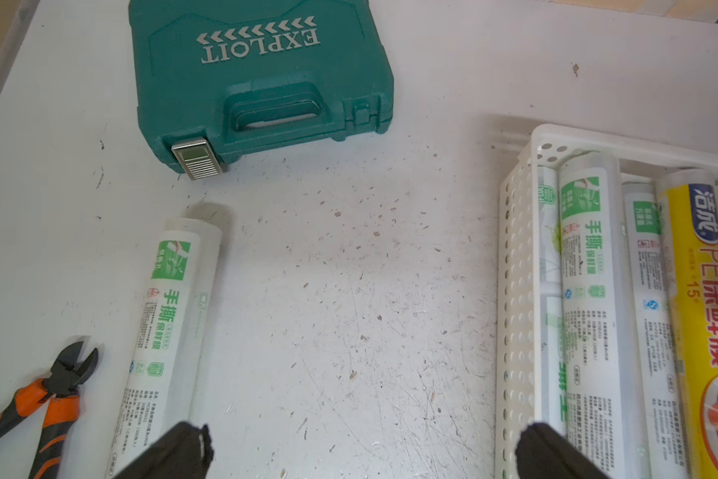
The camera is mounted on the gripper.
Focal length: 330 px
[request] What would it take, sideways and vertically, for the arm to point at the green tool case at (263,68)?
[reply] left 3.8 in; up 3.6 in
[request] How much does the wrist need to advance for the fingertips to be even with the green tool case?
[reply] 11.8 in
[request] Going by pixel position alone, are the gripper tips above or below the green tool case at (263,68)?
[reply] below
